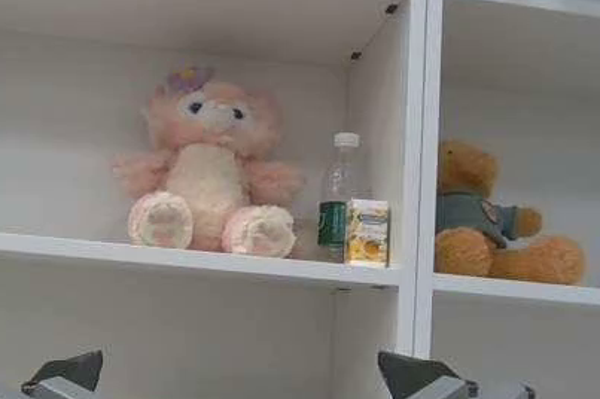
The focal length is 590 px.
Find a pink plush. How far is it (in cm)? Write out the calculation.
Position in the image: (209, 194)
Edges: (144, 154), (294, 167)
Span in pixels = sqrt((294 - 144)^2 + (167 - 154)^2) = 151 px
Actual span: about 19.5 cm
Depth = focal length * actual span / span in pixels = 590 * 19.5 / 151 = 76.2 cm
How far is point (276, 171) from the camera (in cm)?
75.8
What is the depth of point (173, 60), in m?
0.882
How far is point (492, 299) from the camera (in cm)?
69.4
